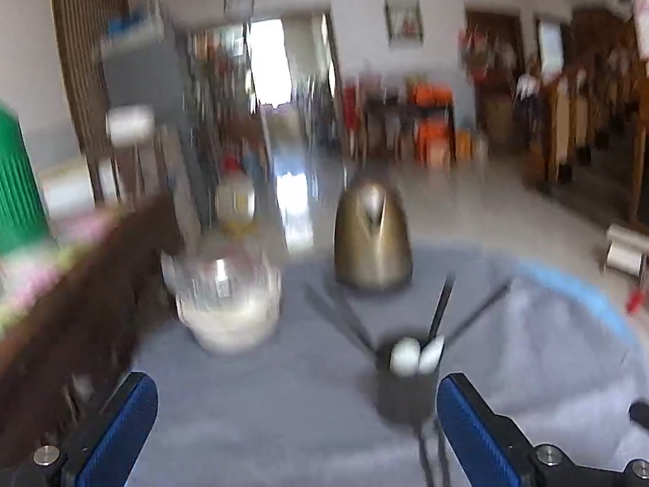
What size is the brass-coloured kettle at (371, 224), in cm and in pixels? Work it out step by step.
Actual size ≈ 20.9 cm
Opposite edges: (370, 176), (374, 291)
Size in the image = √((374 − 370)² + (291 − 176)²) = 115 px
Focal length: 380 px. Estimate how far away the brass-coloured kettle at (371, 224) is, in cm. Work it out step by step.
Depth = focal length × actual size ÷ size in the image = 380 × 20.9 ÷ 115 = 69.1 cm
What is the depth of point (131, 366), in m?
0.630
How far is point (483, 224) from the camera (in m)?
2.344
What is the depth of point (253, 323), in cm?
57.0
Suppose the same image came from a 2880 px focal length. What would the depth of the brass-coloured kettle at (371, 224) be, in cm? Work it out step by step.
Depth = focal length × actual size ÷ size in the image = 2880 × 20.9 ÷ 115 = 523.4 cm
